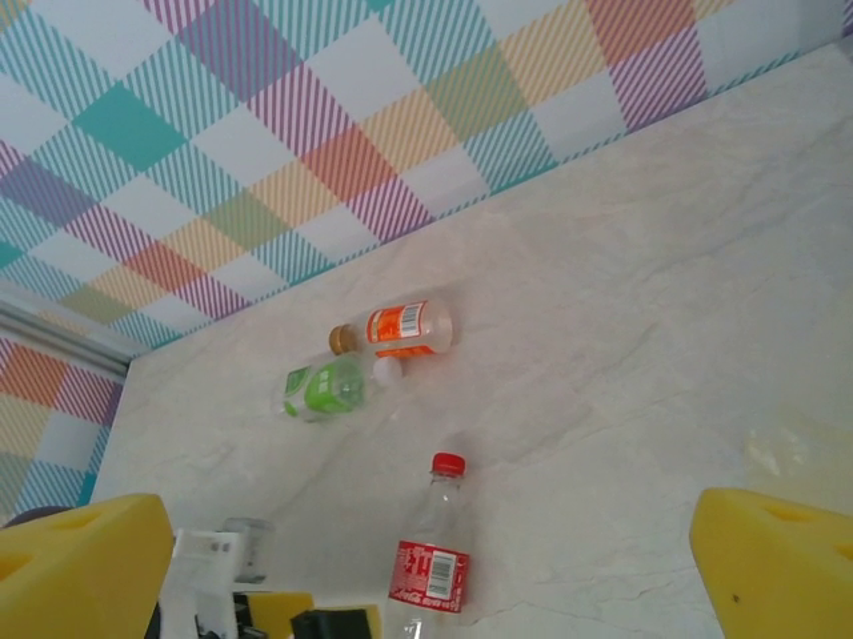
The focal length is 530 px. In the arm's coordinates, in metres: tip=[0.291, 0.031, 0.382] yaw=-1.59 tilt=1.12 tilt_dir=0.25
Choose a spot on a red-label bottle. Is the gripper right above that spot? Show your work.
Red-label bottle: at (429, 566)
Going straight down, the gripper lands at: (689, 630)
Error right in the picture ≈ -0.174 m
Error up in the picture ≈ 0.050 m
Picture right, in the arm's axes = (cos(yaw), sin(yaw)) = (cos(-1.59), sin(-1.59)) = (-0.019, -1.000)
Picture up, in the arm's axes = (-sin(yaw), cos(yaw)) = (1.000, -0.019)
Move = error right × picture right + error up × picture up = -0.174 × (-0.019, -1.000) + 0.050 × (1.000, -0.019) = (0.053, 0.173) m
New position = tip + move = (0.291, 0.031) + (0.053, 0.173) = (0.344, 0.204) m
Length of the move = √(0.053² + 0.173²) = 0.181 m
Lined up (within 0.02 m)? 0.181 ≥ 0.02, so no
